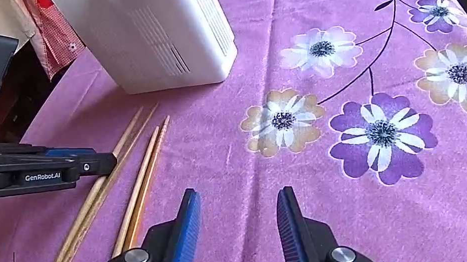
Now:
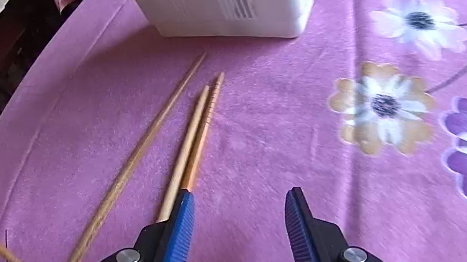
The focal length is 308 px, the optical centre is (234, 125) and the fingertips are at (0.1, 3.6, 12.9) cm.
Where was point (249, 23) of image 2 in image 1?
[186, 76]
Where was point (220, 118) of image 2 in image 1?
[166, 148]
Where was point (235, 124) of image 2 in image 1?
[176, 151]
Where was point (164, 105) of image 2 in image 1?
[128, 145]
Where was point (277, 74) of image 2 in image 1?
[207, 111]
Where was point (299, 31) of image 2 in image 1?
[223, 76]
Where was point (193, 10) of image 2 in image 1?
[145, 71]
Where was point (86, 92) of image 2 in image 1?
[71, 144]
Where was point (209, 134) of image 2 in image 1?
[158, 161]
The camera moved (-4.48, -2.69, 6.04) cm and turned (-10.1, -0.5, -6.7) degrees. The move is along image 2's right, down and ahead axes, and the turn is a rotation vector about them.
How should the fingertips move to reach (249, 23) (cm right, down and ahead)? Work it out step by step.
Same point in image 1: (186, 76)
Lens distortion: small
Corrected for the turn = (186, 76) rotated by (10.1, 0.5, 6.7) degrees = (196, 13)
Disparity in x = 196 - 249 = -53 px
Pixels from centre = 196 - 234 = -38 px
Depth = (focal length * move right - pixels from centre * move ahead) / disparity = (308 * (-4.48) - (-38) * 6.04) / (-53) = (-1379.84 - (-229.52)) / (-53) = -1150.32 / (-53) = 21.7 cm
Right of the camera ≈ 1.1 cm
Down from the camera ≈ -7.4 cm
From the fingertips = (right, down, depth) - fingertips = (1.1, -7.4, 21.7) - (0.1, 3.6, 12.9) = (1.0, -11.0, 8.8) cm
Would closing now pinch that exact spot? no
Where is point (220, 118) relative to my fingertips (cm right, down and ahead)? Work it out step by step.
Same point in image 1: (166, 148)
Lens distortion: small
Corrected for the turn = (166, 148) rotated by (10.1, 0.5, 6.7) degrees = (169, 86)
Disparity in x = 169 - 220 = -51 px
Pixels from centre = 169 - 234 = -65 px
Depth = (focal length * move right - pixels from centre * move ahead) / disparity = (308 * (-4.48) - (-65) * 6.04) / (-51) = (-1379.84 - (-392.6)) / (-51) = -987.24 / (-51) = 19.4 cm
Right of the camera = (x - centre x) * depth / focal length = (220 - 234) * 19.4 / 308 = -0.9 cm
Down from the camera = (y - centre y) * depth / focal length = (118 - 125) * 19.4 / 308 = -0.4 cm
From the fingertips = (right, down, depth) - fingertips = (-0.9, -0.4, 19.4) - (0.1, 3.6, 12.9) = (-1.0, -4.0, 6.5) cm
Would closing now pinch that exact spot? no
